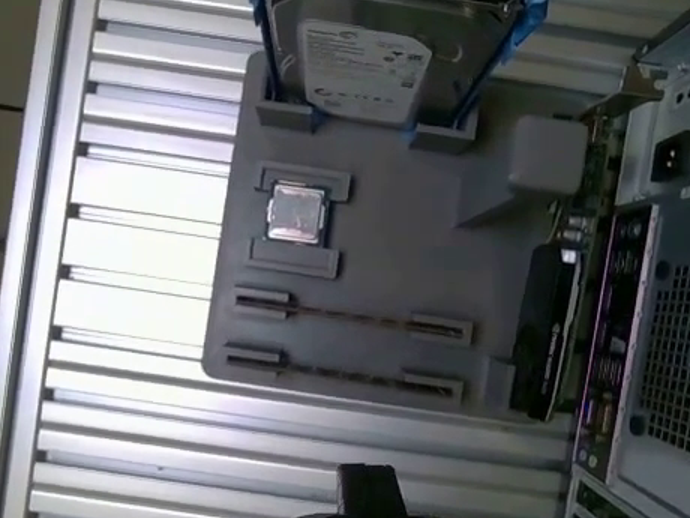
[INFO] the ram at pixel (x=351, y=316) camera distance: 0.366 metres.
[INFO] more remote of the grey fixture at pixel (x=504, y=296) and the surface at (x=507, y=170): The grey fixture at pixel (x=504, y=296).
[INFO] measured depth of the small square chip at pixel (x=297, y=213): 0.359 metres.
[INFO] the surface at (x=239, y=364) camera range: 0.357 metres.
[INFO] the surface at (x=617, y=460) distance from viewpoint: 0.317 metres.
